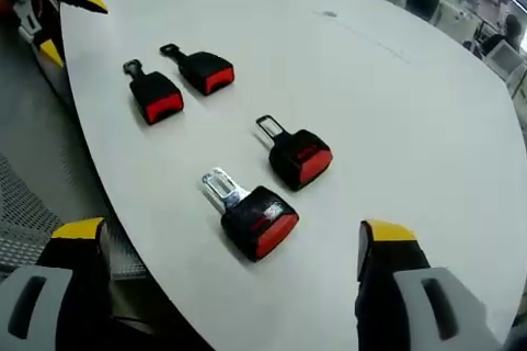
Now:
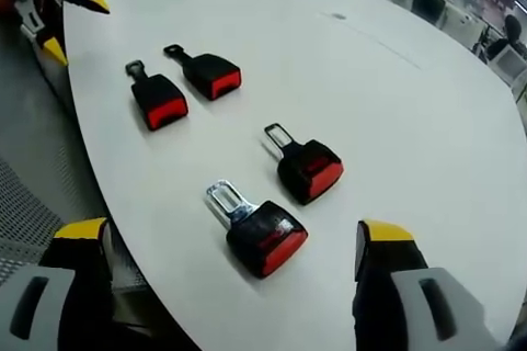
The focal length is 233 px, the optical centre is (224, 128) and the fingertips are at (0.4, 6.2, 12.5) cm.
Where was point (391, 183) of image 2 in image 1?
[383, 171]
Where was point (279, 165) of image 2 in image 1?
[271, 153]
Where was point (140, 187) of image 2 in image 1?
[139, 177]
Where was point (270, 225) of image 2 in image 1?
[261, 209]
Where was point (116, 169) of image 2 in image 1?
[116, 162]
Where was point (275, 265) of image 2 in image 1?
[268, 248]
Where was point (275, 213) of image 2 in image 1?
[267, 197]
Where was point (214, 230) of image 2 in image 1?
[209, 216]
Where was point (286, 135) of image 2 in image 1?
[277, 126]
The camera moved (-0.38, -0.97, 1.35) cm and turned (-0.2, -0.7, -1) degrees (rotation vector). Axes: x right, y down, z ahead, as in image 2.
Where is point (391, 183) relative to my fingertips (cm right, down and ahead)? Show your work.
Match in image 1: (383, 171)
Lens distortion: too large to triangulate
Depth ≈ 21.7 cm
Right of the camera ≈ 19.7 cm
Down from the camera ≈ 6.5 cm
Offset = (right, down, depth) − fingertips = (19.7, 6.5, 21.7) − (0.4, 6.2, 12.5) = (19.3, 0.3, 9.2) cm
If I closed now, would that point be between the fingertips? no
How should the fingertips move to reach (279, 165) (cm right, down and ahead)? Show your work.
Match in image 1: (271, 153)
Lens distortion: small
Corrected for the turn = (271, 153) rotated by (0.2, 0.7, 1) degrees = (274, 153)
Disparity in y = 153 − 165 = -12 px
Pixels from centre = 153 − 128 = 25 px
Depth = (focal length × move down − pixels from centre × move ahead) / disparity = (233 × (-0.97) − 25 × 1.35) / (-12) = (-226.01 − 33.75) / (-12) = -259.76 / (-12) = 21.6 cm
Right of the camera ≈ 5.4 cm
Down from the camera ≈ 3.5 cm
Offset = (right, down, depth) − fingertips = (5.4, 3.5, 21.6) − (0.4, 6.2, 12.5) = (5.0, -2.7, 9.1) cm
If I closed now, would that point be between the fingertips? no
